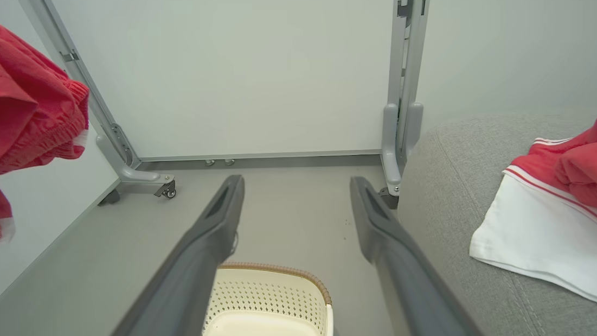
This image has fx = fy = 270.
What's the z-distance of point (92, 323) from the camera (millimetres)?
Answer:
611 millimetres
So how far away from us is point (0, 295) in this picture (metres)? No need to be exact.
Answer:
0.59 metres
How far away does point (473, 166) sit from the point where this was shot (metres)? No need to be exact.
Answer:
0.38 metres
